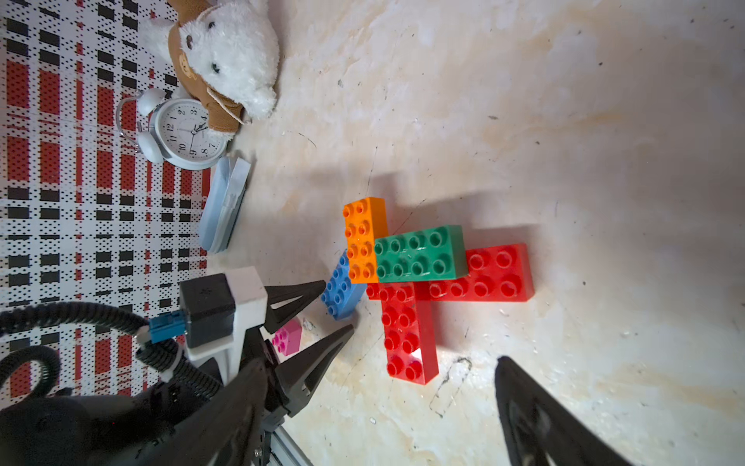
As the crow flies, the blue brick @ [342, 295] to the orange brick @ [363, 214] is 8.7 centimeters.
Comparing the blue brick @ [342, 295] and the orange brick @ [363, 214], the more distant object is the blue brick.
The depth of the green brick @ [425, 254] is 17.2 centimeters.
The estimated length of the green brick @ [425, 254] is 6.3 centimeters.
